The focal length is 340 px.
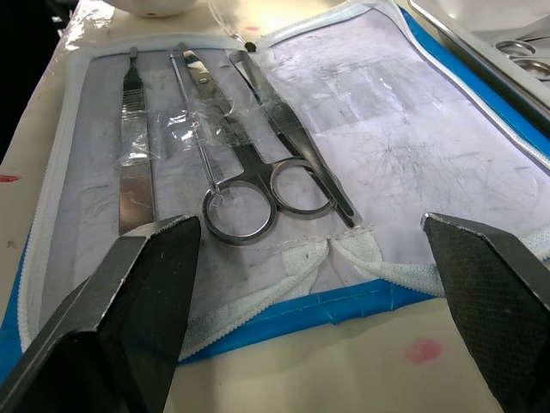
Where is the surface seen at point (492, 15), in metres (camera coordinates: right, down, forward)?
(0.136, -0.119, 0.208)

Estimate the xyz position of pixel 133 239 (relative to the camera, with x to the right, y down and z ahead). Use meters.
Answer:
(-0.031, 0.008, 0.075)

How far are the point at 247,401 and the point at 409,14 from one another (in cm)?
21.9

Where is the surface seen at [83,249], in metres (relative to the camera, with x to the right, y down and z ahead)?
(-0.057, 0.013, 0.099)

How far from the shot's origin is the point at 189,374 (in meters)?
0.080

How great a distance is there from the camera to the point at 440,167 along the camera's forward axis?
118 millimetres

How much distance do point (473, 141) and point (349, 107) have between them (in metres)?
0.050

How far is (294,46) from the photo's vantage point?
18.1cm

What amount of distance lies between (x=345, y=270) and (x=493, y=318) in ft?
0.120

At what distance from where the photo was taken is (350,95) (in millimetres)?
148

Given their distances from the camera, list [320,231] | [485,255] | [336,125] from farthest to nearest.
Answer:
1. [336,125]
2. [320,231]
3. [485,255]

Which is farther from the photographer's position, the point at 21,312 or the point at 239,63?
the point at 239,63

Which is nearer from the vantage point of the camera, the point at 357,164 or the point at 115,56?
the point at 357,164

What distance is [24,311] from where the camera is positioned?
87mm

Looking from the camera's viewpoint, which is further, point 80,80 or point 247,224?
point 80,80

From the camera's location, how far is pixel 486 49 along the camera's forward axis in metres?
0.167

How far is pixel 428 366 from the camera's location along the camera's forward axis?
0.079 meters

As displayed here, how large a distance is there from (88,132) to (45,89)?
0.180 feet

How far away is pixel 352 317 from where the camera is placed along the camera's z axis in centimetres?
8.7

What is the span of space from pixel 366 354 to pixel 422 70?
135mm

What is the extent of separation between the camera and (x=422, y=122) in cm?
13.4

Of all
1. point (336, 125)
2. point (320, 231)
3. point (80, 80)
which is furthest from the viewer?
point (80, 80)

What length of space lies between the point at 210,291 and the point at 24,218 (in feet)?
0.230
